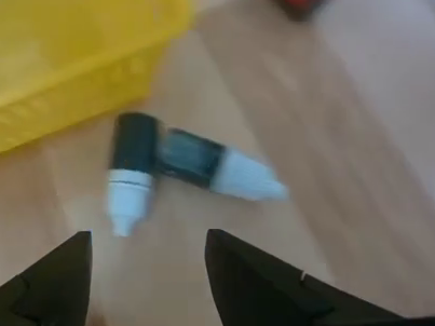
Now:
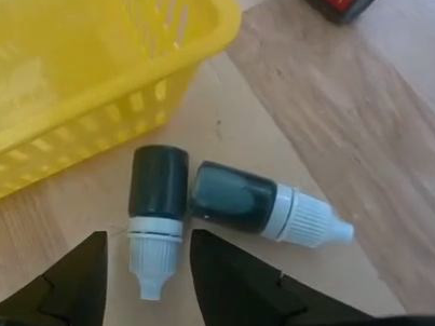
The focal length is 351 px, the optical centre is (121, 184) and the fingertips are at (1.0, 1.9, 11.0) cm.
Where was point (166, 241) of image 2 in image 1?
[138, 190]
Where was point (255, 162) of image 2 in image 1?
[214, 131]
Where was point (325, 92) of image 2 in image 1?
[280, 77]
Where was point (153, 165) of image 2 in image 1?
[130, 129]
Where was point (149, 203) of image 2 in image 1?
[126, 159]
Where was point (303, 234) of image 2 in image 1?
[244, 190]
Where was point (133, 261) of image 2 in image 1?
[110, 205]
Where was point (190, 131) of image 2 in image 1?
[166, 102]
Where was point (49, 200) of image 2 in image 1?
[46, 154]
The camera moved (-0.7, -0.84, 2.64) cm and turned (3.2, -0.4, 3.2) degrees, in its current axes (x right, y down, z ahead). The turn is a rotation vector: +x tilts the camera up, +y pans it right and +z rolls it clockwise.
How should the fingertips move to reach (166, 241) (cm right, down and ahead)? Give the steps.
Match in image 1: (138, 190)
Lens distortion: small
Without the rotation = (138, 190) rotated by (-3.2, 0.4, -3.2) degrees = (141, 209)
Disparity in y = 209 - 241 = -32 px
Pixels from centre = 209 - 184 = 25 px
Depth = (focal length * move down - pixels from centre * move ahead) / disparity = (351 * (-0.84) - 25 * 2.64) / (-32) = (-294.84 - 66) / (-32) = -360.84 / (-32) = 11.3 cm
Right of the camera = (x - centre x) * depth / focal length = (166 - 121) * 11.3 / 351 = 1.4 cm
Down from the camera = (y - centre y) * depth / focal length = (241 - 184) * 11.3 / 351 = 1.8 cm
Offset = (right, down, depth) - fingertips = (1.4, 1.8, 11.3) - (1.0, 1.9, 11.0) = (0.4, -0.1, 0.3) cm
Would closing now pinch that exact spot? yes
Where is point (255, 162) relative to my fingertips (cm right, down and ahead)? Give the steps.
Match in image 1: (214, 131)
Lens distortion: small
Without the rotation = (214, 131) rotated by (-3.2, 0.4, -3.2) degrees = (213, 146)
Disparity in x = 213 - 255 = -42 px
Pixels from centre = 213 - 121 = 92 px
Depth = (focal length * move right - pixels from centre * move ahead) / disparity = (351 * (-0.7) - 92 * 2.64) / (-42) = (-245.7 - 242.88) / (-42) = -488.58 / (-42) = 11.6 cm
Right of the camera = (x - centre x) * depth / focal length = (255 - 121) * 11.6 / 351 = 4.4 cm
Down from the camera = (y - centre y) * depth / focal length = (162 - 184) * 11.6 / 351 = -0.7 cm
Offset = (right, down, depth) - fingertips = (4.4, -0.7, 11.6) - (1.0, 1.9, 11.0) = (3.4, -2.6, 0.6) cm
Would closing now pinch that exact spot? no
